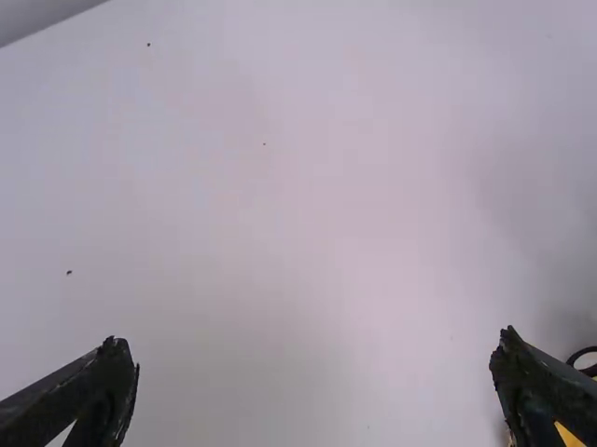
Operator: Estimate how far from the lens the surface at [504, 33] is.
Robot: 28.4 centimeters.
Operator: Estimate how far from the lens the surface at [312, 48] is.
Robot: 27.4 centimeters.
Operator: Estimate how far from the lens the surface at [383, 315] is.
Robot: 22.9 centimeters.
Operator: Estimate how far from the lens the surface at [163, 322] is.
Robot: 22.3 centimeters.
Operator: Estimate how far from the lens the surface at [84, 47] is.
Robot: 26.7 centimeters.
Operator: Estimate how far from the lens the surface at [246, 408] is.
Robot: 21.3 centimeters.
